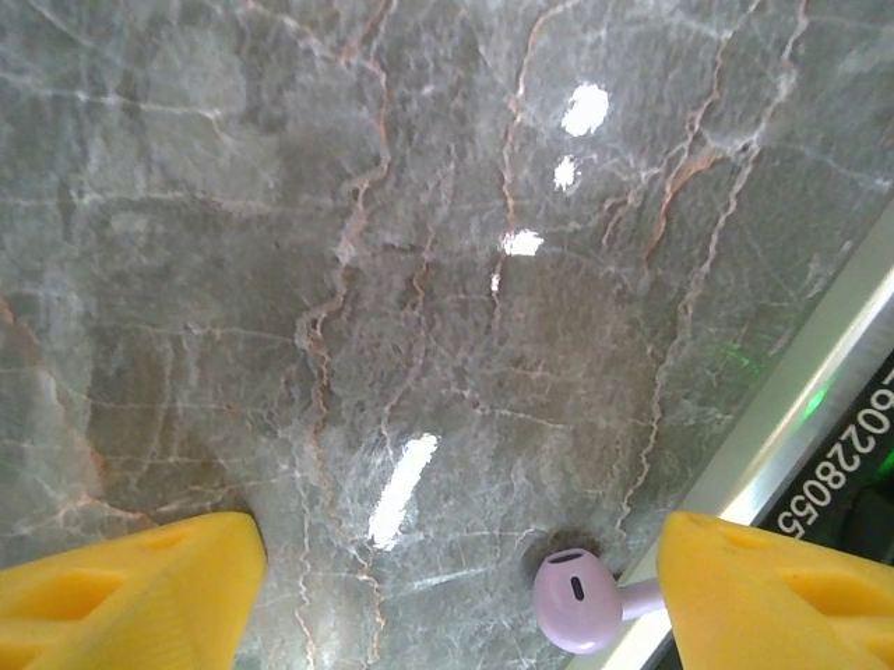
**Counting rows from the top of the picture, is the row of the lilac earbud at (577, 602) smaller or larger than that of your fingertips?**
Larger.

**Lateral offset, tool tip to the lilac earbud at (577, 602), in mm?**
Right 22 mm.

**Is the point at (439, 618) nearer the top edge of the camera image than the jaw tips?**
No.

